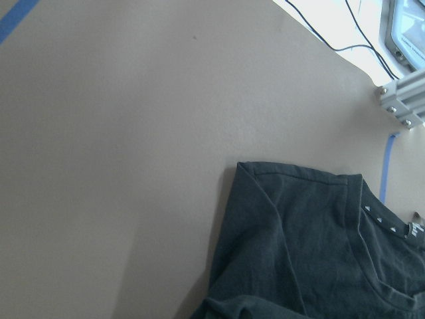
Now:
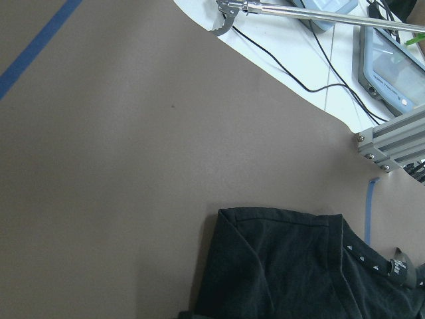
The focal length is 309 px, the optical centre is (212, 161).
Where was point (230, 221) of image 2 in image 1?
[249, 173]
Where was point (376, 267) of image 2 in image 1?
[393, 229]
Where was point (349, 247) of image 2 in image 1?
[367, 208]
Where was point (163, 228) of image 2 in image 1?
[182, 176]
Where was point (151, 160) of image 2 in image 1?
[170, 108]
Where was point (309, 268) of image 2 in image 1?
[326, 225]
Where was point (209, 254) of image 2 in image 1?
[227, 204]
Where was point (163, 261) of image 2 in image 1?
[182, 207]
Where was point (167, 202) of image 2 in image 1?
[187, 151]
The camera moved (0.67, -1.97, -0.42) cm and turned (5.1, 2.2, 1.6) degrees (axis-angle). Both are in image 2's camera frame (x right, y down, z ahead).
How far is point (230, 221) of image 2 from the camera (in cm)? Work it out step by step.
In image 1: (249, 173)
Lens distortion: small
Corrected for the turn = (249, 173) rotated by (-5.1, -2.2, -1.6) degrees = (238, 200)
Disparity in y = 200 − 221 = -21 px
Pixels from centre = 200 − 161 = 39 px
Depth = (focal length × move down − pixels from centre × move ahead) ÷ disparity = (309 × (-1.97) − 39 × (-0.42)) ÷ (-21) = (-608.73 − (-16.38)) ÷ (-21) = -592.35 ÷ (-21) = 28.2 cm
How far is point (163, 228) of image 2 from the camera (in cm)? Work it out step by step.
In image 1: (182, 176)
Lens distortion: small
Corrected for the turn = (182, 176) rotated by (-5.1, -2.2, -1.6) degrees = (170, 205)
Disparity in y = 205 − 228 = -23 px
Pixels from centre = 205 − 161 = 44 px
Depth = (focal length × move down − pixels from centre × move ahead) ÷ disparity = (309 × (-1.97) − 44 × (-0.42)) ÷ (-23) = (-608.73 − (-18.48)) ÷ (-23) = -590.25 ÷ (-23) = 25.7 cm
